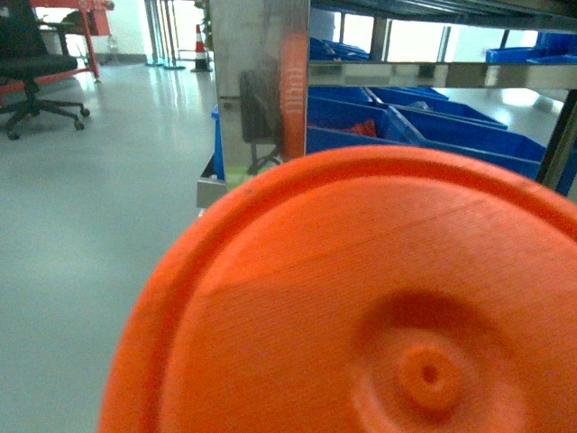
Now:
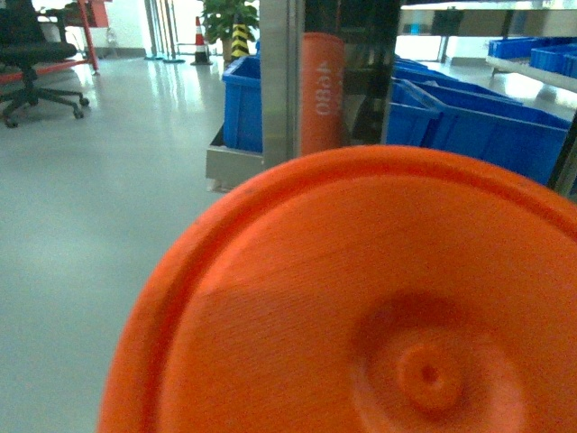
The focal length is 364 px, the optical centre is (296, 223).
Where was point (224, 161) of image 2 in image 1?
[213, 191]
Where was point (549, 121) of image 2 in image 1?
[530, 149]
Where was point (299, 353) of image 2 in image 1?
moved
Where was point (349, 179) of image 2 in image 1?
moved
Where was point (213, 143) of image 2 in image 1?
[204, 173]
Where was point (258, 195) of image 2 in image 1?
moved
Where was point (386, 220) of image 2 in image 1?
moved
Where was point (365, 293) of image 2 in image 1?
moved
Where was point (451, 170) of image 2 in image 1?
on the gripper
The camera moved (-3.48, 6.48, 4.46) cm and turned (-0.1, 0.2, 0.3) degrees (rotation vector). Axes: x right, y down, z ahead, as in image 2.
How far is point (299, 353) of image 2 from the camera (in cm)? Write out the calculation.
Match in image 1: it moved, so can't triangulate
Estimated depth: about 8.3 cm
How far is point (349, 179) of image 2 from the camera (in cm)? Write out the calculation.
Match in image 1: it moved, so can't triangulate
Estimated depth: about 10.9 cm
